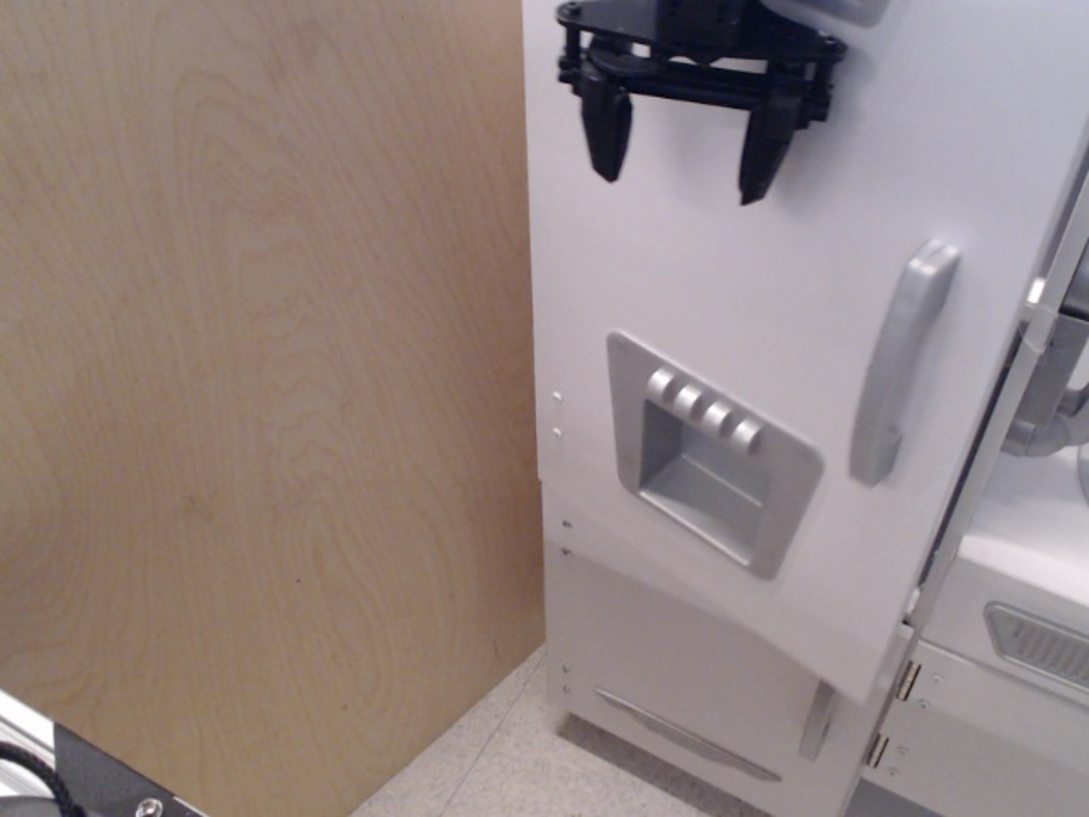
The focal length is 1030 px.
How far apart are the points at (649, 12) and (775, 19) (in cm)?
4.5
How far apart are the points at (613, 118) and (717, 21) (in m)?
0.056
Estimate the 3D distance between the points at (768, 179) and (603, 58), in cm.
7.8
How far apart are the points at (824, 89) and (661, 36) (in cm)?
6.3
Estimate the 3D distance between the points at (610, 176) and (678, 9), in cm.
7.9
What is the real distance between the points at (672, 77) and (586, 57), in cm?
3.3
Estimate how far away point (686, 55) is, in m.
0.361
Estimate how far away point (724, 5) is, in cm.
34.5
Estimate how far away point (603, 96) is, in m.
0.383
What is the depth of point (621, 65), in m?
0.385
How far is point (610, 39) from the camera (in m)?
0.382
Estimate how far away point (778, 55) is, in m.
0.359
